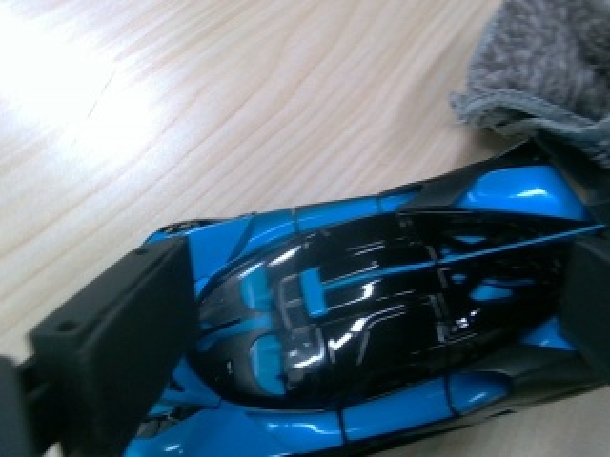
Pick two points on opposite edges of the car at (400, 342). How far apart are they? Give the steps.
Real size ≈ 6.2 cm
Opposite edges: (367, 196), (422, 434)
Size in pixels = √((422 - 367)² + (434 - 196)²) = 244 px
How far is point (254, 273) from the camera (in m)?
0.103
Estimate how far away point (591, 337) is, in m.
0.077
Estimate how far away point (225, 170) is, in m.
0.154
